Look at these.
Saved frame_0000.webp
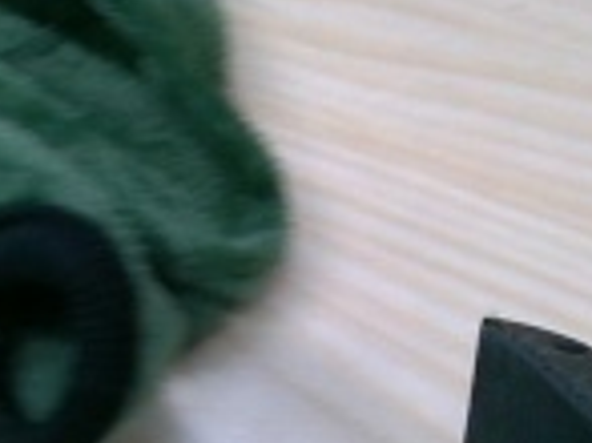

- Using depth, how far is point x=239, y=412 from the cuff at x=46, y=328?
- 2.2in
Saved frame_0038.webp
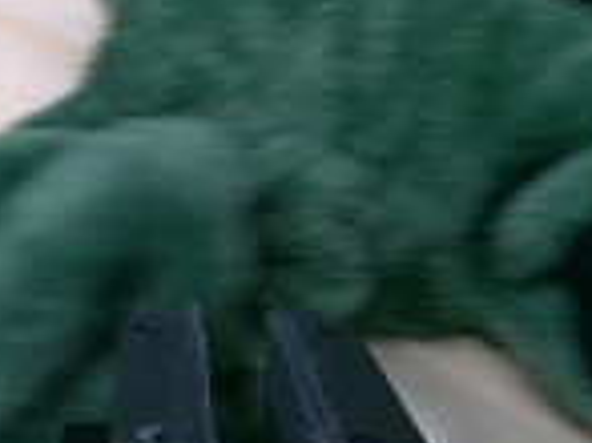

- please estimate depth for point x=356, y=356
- 3.6in
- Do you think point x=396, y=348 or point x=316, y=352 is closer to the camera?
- point x=316, y=352
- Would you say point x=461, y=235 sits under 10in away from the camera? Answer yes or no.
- yes
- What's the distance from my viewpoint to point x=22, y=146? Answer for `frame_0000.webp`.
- 5.2in
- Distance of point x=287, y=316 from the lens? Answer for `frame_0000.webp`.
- 7.4in
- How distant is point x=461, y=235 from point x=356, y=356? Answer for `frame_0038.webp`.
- 2.9in
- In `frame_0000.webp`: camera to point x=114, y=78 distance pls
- 7.7in
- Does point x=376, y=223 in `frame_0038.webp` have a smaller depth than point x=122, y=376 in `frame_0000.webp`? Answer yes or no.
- no
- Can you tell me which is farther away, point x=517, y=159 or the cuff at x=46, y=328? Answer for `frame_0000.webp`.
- point x=517, y=159
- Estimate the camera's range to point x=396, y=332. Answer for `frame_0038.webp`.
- 7.1in
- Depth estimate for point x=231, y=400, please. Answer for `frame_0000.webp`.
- 6.9in
